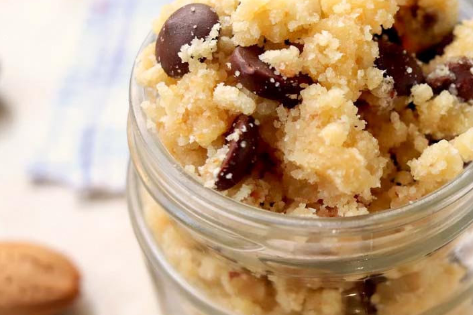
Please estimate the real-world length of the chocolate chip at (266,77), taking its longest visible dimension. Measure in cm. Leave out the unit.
1.3
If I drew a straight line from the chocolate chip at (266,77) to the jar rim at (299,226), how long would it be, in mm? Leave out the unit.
25
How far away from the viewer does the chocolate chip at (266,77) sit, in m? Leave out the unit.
0.200
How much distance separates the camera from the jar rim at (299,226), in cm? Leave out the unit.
20.0
